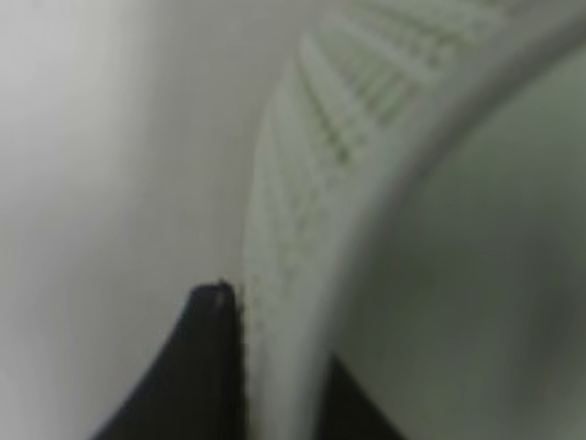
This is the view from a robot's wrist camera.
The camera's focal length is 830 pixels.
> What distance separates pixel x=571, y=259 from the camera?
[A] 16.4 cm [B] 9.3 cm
A
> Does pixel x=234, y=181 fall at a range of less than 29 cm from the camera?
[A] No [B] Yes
B
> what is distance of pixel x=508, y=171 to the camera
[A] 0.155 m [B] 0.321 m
A
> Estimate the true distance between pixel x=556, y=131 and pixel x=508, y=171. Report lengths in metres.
0.011 m
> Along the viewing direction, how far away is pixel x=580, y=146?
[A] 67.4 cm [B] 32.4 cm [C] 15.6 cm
C
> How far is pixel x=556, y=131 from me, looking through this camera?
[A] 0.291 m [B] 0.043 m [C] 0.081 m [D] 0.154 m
D
